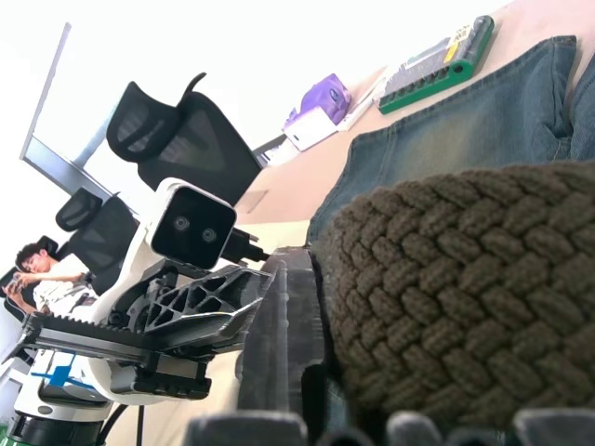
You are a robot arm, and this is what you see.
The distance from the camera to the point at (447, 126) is 404 millimeters.
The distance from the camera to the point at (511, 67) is 374 millimeters.
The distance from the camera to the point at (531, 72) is 347 millimeters.
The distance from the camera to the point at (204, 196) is 206 millimeters.
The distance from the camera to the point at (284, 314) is 79 millimeters.
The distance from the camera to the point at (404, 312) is 66 millimeters.
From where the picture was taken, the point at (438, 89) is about 474 millimeters away.
